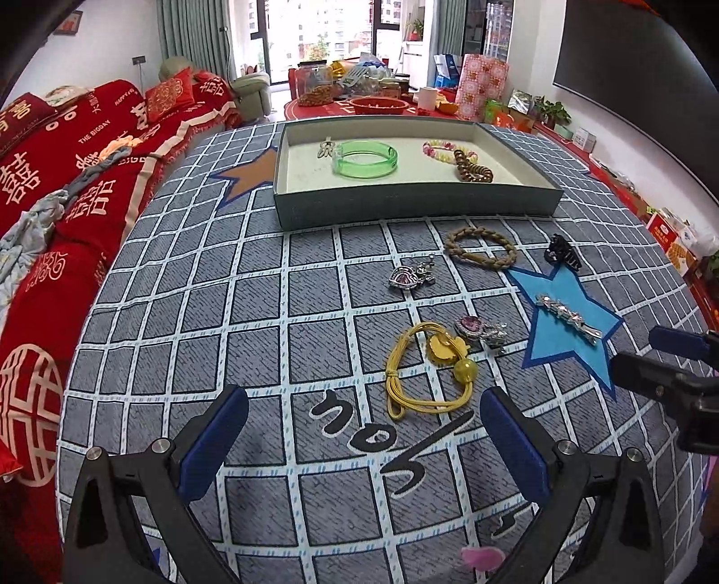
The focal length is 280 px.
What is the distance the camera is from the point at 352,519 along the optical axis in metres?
0.098

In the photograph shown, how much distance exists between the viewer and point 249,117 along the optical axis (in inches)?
71.41

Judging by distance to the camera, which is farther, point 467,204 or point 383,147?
point 383,147

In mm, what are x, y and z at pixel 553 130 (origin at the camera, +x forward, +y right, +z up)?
(1486, 1530, 1415)

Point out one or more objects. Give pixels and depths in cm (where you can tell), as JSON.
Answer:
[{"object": "pastel bead bracelet", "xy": [449, 148]}, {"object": "grid-patterned cloth", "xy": [188, 314], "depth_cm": 16.3}, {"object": "shallow grey tray", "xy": [404, 205], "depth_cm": 21.0}, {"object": "yellow cord hair tie", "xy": [427, 368]}, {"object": "braided tan band", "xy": [481, 253]}, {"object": "clear green bangle", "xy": [365, 160]}]

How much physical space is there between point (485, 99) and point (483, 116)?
6.80 inches

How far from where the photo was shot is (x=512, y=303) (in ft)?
0.562

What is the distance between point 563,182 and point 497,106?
2.271 metres

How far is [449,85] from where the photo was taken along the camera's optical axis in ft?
7.020

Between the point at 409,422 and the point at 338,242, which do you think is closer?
the point at 409,422

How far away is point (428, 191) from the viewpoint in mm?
202

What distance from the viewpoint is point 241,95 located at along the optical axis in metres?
1.601

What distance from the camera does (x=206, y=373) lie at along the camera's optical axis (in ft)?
0.457

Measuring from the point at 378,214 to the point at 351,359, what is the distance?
12.3 centimetres

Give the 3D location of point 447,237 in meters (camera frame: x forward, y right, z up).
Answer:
(0.202, 0.065, 0.054)

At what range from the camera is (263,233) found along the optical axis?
210 mm

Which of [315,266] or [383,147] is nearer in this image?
[315,266]

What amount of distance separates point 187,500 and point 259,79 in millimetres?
2625
